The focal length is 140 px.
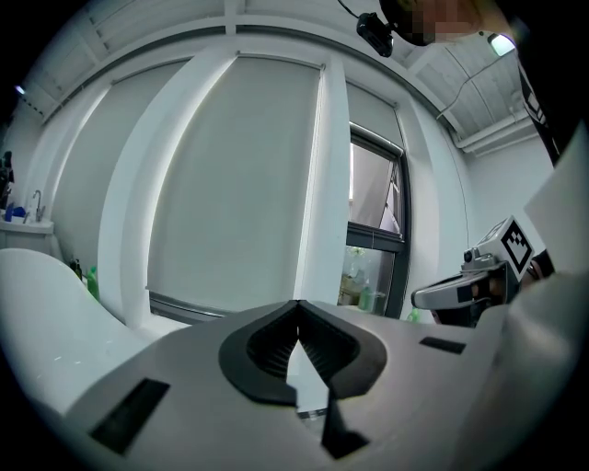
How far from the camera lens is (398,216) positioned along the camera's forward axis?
952 mm

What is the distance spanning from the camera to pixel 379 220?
3.560 feet

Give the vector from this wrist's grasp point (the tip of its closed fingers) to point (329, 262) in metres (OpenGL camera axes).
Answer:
(0.109, -0.048, -0.362)

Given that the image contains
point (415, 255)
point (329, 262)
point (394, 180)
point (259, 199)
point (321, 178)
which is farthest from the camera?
point (394, 180)

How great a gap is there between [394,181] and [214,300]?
4.968 ft

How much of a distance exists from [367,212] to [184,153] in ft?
4.27

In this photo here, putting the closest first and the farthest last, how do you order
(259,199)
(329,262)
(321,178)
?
1. (329,262)
2. (321,178)
3. (259,199)

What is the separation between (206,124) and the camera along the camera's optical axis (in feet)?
1.91

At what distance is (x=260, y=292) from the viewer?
0.60 m

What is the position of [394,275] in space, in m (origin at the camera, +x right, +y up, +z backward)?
(0.775, -0.329, -0.931)

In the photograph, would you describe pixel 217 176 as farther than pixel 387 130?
No

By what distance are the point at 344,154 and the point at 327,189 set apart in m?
0.19

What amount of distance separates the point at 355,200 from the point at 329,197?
66.3 centimetres

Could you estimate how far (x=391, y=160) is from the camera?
1003 mm

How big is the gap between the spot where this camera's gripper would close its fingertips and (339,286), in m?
0.41

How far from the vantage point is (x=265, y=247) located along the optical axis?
0.62m

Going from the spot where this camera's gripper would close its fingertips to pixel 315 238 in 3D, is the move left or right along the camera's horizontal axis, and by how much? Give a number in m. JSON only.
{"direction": "right", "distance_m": 0.069}

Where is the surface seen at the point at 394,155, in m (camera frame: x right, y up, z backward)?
(0.853, 0.680, -0.955)

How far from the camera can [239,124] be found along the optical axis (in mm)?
624

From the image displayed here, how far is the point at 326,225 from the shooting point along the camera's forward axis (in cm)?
48.0

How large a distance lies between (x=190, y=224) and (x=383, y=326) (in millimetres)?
731

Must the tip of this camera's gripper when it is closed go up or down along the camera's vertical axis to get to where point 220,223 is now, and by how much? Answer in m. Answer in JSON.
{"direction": "up", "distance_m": 0.101}

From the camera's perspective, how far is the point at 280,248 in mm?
631

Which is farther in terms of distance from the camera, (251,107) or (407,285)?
(407,285)

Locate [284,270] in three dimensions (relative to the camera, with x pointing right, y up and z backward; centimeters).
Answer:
(-4.9, -17.3, -62.8)

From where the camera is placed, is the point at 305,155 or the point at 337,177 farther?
the point at 305,155

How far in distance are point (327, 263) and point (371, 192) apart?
36.18 inches
